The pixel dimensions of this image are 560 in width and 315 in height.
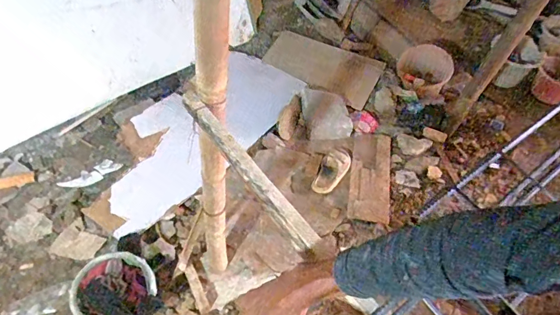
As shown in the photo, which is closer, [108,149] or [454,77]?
[108,149]

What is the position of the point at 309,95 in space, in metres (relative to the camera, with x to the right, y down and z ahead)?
(0.139, -0.298, 1.948)

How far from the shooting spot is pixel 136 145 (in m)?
1.836

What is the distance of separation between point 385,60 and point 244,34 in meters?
0.795

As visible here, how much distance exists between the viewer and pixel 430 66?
2050 millimetres

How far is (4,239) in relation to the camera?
4.980ft

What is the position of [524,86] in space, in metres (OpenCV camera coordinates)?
(1.133, -0.329, 1.884)

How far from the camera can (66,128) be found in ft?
6.137

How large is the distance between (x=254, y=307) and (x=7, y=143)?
1693 millimetres

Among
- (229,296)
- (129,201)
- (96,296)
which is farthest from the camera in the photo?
(129,201)

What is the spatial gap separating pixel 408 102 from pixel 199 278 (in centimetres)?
126.4

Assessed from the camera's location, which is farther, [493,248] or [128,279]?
[128,279]

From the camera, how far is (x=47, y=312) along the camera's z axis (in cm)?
135.3

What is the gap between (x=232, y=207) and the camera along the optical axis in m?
1.529

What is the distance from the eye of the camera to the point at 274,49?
2290 mm

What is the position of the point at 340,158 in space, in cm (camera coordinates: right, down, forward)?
(26.0, 0.6, 174.6)

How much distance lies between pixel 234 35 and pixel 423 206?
1.396m

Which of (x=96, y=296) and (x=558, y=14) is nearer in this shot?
(x=96, y=296)

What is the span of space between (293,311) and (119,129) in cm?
158.4

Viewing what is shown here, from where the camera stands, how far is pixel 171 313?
4.473 feet

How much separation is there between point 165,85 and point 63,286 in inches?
41.12

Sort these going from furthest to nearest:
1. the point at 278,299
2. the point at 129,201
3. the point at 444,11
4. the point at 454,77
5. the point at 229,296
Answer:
the point at 444,11
the point at 454,77
the point at 129,201
the point at 229,296
the point at 278,299

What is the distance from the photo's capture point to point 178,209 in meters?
1.620
